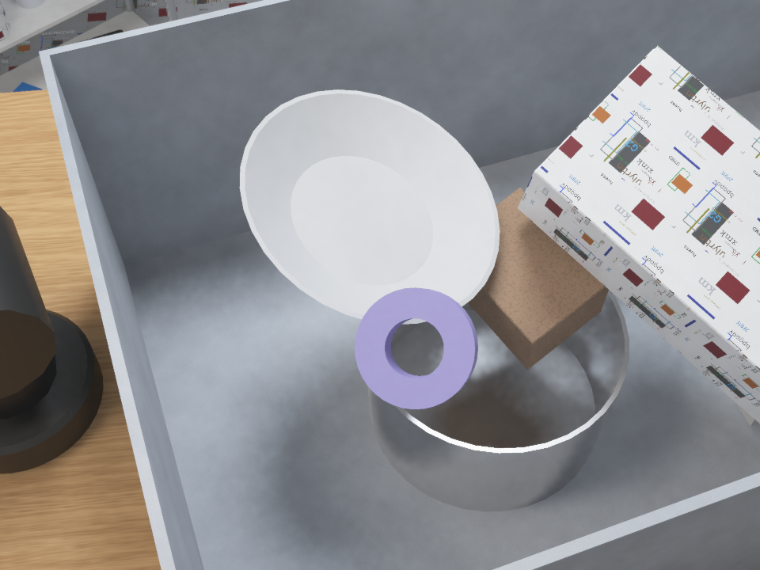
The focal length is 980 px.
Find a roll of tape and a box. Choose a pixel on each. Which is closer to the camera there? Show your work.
Roll of tape: pixel (382, 362), depth: about 52.5 cm
Box: pixel (534, 288), depth: about 60.2 cm
Compare the depths: 52.5 < 60.2
Closer to the camera: roll of tape
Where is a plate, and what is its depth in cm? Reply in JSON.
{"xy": [367, 201], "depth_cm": 61.3}
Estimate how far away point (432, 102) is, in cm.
75.6
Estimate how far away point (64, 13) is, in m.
1.781
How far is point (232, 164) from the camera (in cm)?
73.2
